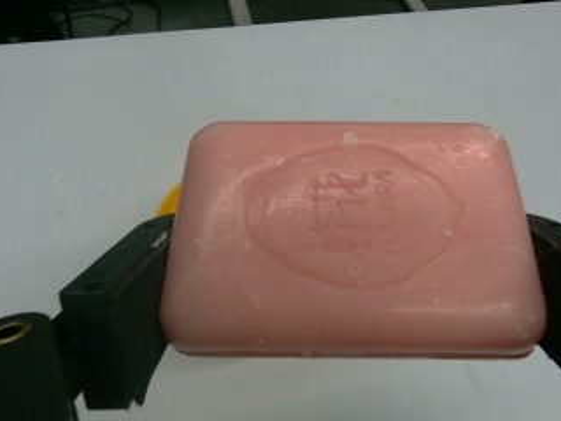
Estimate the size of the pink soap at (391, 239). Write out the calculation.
Actual size ~ 7.2 cm
Endpoints: (173, 238), (530, 241)
Apparent size = sqrt((530 - 173)**2 + (241 - 238)**2) = 357 px
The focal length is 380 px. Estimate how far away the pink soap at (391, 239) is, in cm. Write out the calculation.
Distance from the camera = focal length * actual size / apparent size = 380 * 7.2 / 357 = 7.7 cm
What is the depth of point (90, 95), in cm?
29.1
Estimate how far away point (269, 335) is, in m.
0.070
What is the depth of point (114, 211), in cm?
24.1
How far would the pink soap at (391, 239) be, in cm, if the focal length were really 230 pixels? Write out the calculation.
Distance from the camera = focal length * actual size / apparent size = 230 * 7.2 / 357 = 4.6 cm
